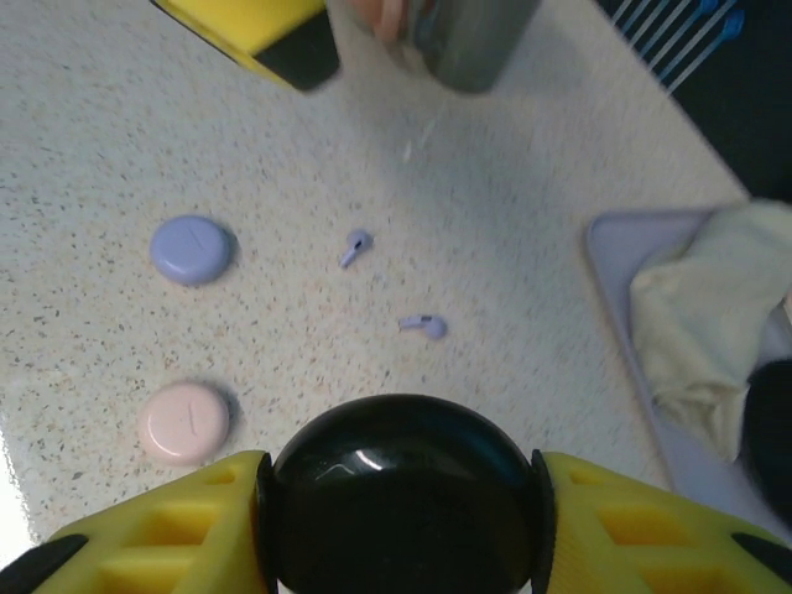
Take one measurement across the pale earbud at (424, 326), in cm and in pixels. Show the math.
True size ≈ 3.5 cm
Edge pixels: (398, 324), (446, 329)
Size in pixels = sqrt((446 - 398)^2 + (329 - 324)^2) = 48 px
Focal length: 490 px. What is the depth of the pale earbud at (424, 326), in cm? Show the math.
Distance from the camera = focal length * true size / size in pixels = 490 * 3.5 / 48 = 35.7 cm
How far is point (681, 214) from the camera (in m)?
0.466
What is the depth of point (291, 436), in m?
0.306
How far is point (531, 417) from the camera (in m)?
0.351
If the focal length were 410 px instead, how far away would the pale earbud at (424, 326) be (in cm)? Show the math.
Distance from the camera = focal length * true size / size in pixels = 410 * 3.5 / 48 = 29.9 cm
